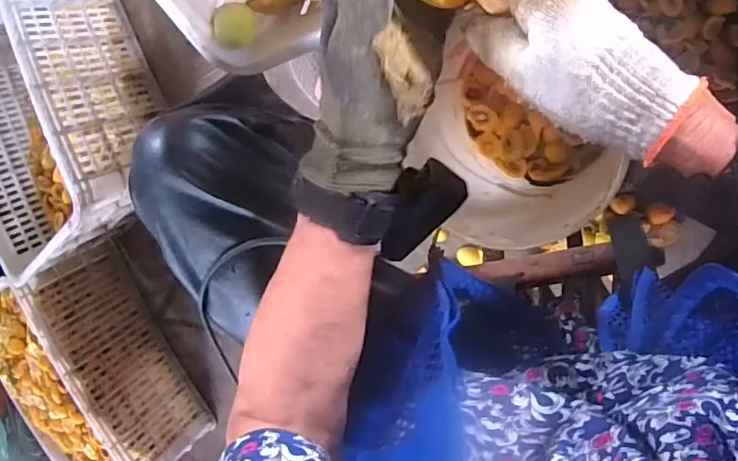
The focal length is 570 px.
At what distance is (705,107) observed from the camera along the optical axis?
233 millimetres

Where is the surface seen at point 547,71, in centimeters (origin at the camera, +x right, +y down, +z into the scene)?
(8.4, -7.5, 25.1)

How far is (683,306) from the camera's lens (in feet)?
1.025

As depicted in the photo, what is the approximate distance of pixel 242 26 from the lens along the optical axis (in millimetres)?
472

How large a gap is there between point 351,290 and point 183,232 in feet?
0.513

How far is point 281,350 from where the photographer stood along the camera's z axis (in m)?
0.342

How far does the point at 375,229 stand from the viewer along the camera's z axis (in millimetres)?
323

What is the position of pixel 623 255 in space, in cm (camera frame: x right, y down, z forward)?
(22.1, 2.6, 45.8)

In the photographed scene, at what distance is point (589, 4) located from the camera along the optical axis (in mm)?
244

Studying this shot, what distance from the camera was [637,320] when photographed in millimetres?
367

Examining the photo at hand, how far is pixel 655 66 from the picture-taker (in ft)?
0.776

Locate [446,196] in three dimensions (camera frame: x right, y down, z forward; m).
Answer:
(0.048, -0.021, 0.349)

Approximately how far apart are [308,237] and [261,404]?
0.382 feet

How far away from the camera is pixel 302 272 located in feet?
1.082
